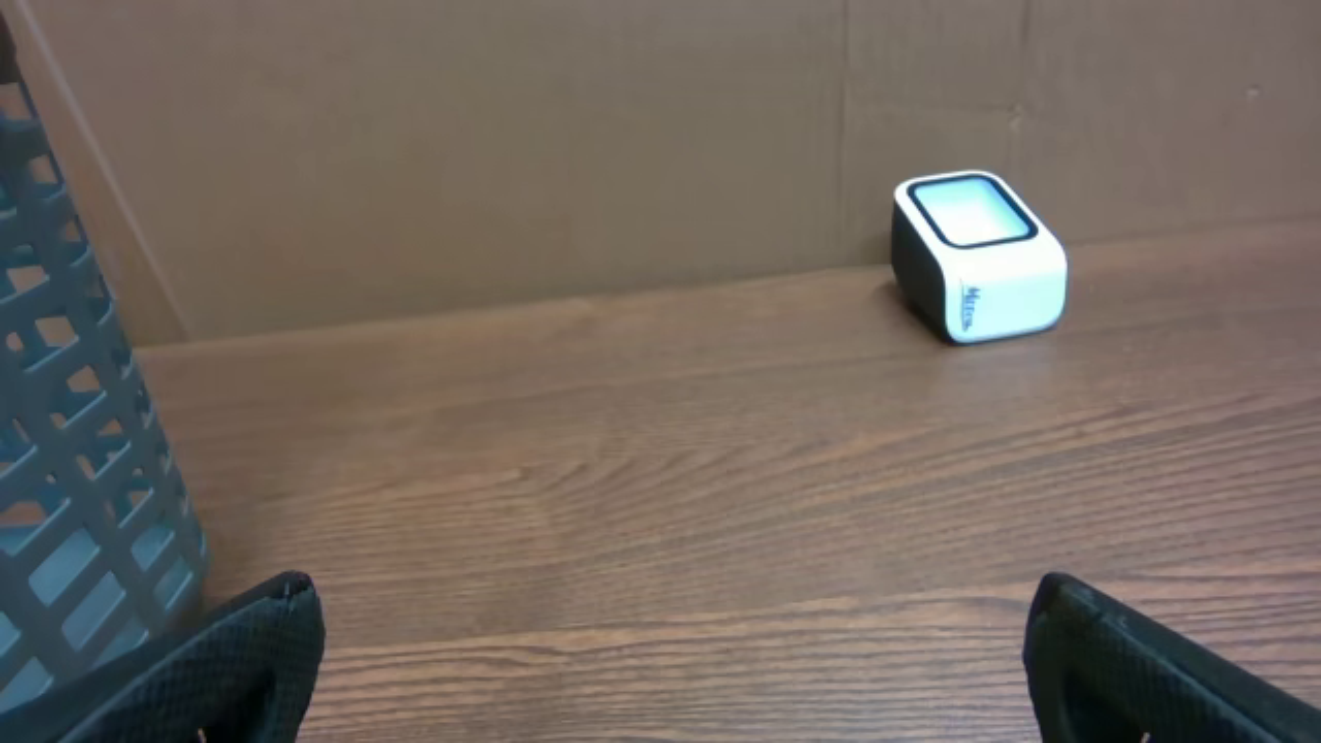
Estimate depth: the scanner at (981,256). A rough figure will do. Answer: 18 inches
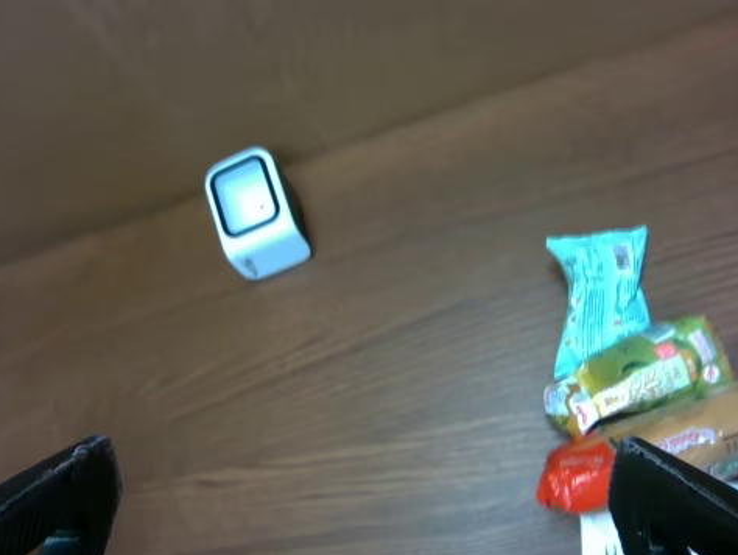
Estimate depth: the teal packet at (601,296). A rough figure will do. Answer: 17 inches
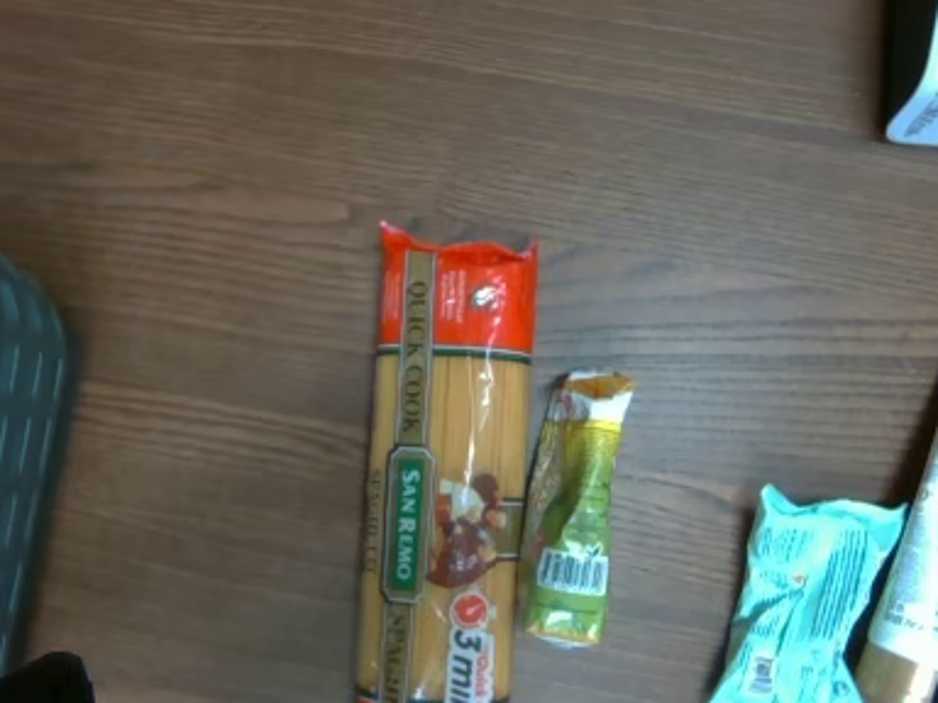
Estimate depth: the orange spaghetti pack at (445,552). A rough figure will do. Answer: 16 inches
